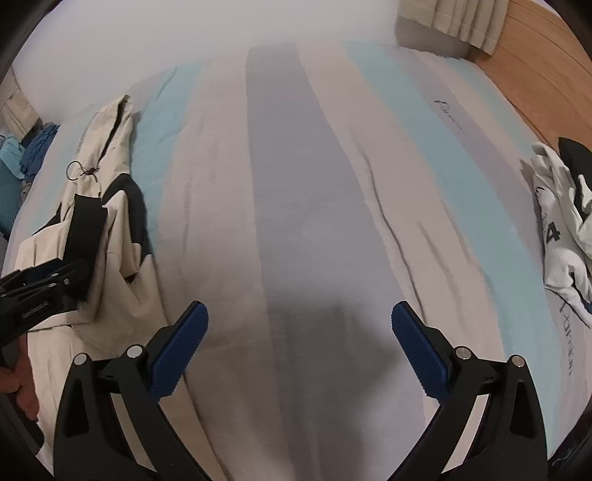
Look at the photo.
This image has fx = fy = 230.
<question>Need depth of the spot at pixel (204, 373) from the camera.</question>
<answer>173 mm</answer>
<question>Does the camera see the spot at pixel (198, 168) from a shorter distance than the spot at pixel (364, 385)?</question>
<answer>No</answer>
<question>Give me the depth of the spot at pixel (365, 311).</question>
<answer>206 mm</answer>
